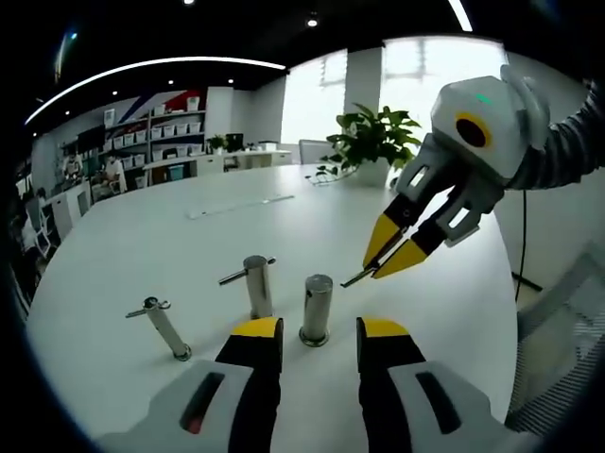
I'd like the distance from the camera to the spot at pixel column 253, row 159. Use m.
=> 3.55m.
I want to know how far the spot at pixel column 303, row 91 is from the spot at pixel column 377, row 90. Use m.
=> 2.05m.
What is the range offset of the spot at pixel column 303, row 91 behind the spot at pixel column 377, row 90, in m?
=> 1.34m.
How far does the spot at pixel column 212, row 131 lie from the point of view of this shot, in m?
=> 4.40m.
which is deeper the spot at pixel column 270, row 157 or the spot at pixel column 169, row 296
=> The spot at pixel column 270, row 157.
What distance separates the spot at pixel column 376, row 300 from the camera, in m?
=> 0.21m.
